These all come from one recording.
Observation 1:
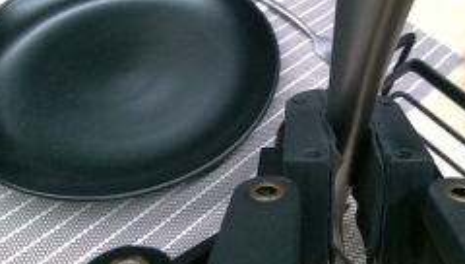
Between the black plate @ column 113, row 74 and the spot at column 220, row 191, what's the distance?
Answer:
approximately 0.117 meters
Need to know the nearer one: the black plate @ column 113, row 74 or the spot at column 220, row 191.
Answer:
the spot at column 220, row 191
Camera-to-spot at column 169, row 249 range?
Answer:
approximately 0.251 meters
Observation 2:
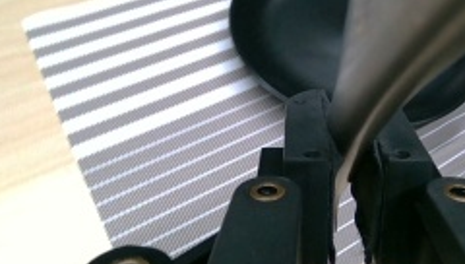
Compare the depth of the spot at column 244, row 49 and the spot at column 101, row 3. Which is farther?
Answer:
the spot at column 101, row 3
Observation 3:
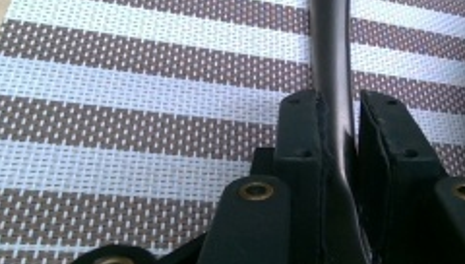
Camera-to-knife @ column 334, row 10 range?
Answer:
approximately 0.118 meters
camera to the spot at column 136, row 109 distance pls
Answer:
approximately 0.113 meters
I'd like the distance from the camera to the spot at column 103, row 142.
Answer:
approximately 0.108 meters
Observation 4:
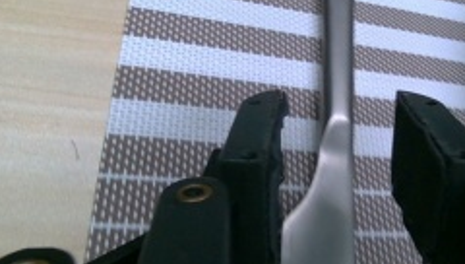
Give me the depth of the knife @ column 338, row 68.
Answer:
approximately 0.140 meters
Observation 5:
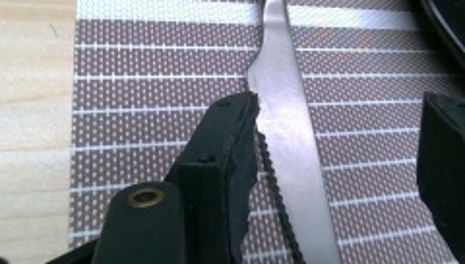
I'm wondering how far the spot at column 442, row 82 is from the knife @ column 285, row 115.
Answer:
approximately 0.075 meters
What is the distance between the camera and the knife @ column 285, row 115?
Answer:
approximately 0.150 meters
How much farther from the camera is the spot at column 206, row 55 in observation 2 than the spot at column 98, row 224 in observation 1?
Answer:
0.086 meters
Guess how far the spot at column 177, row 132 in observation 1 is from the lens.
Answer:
approximately 0.283 meters
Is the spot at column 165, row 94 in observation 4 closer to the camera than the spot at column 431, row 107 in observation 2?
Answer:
yes
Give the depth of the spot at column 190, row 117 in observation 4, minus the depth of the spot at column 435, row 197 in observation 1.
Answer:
0.061 meters
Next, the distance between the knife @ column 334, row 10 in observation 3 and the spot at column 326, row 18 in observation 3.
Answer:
approximately 0.003 meters
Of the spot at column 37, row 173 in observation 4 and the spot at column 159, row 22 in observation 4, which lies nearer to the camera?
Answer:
the spot at column 37, row 173 in observation 4
